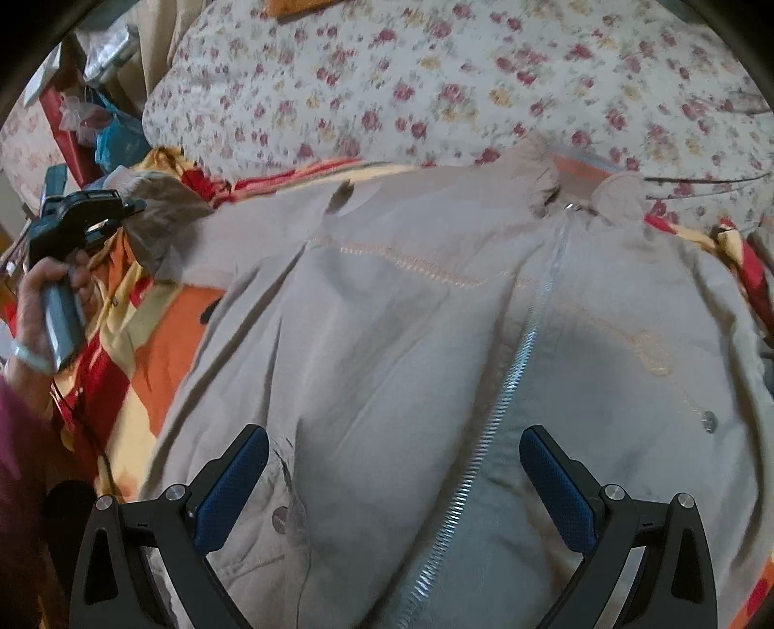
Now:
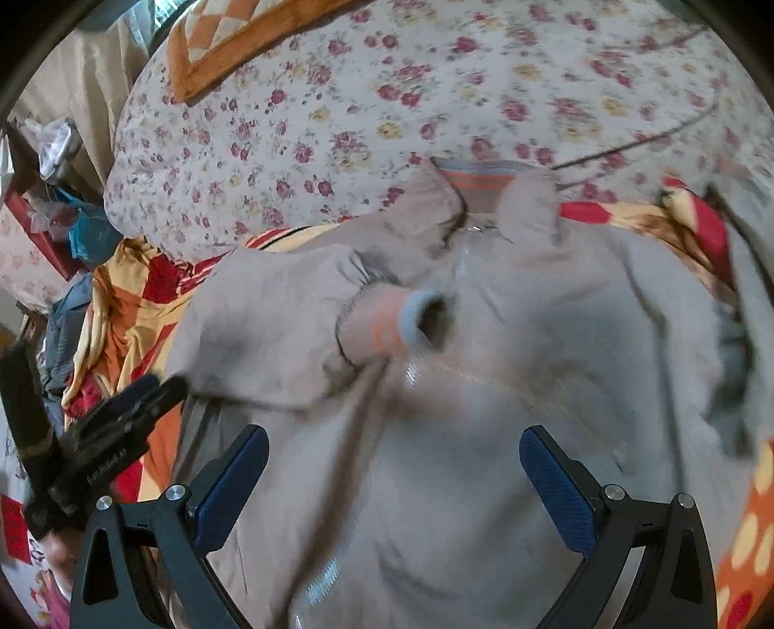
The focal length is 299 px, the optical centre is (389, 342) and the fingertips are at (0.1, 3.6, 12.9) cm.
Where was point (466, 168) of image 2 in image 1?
[568, 151]
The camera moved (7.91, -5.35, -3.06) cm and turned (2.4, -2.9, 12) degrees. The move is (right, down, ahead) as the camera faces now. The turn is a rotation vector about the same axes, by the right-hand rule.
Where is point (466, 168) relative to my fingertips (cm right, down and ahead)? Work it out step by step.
Same point in image 1: (568, 151)
Lens distortion: too large to triangulate
Estimated depth ≈ 26.4 cm
Right of the camera ≈ 8.0 cm
Down from the camera ≈ -18.1 cm
Offset = (right, down, depth) - fingertips = (8.0, -18.1, 26.4) - (0.1, 3.6, 12.9) = (7.9, -21.7, 13.5) cm
Between the fingers? no
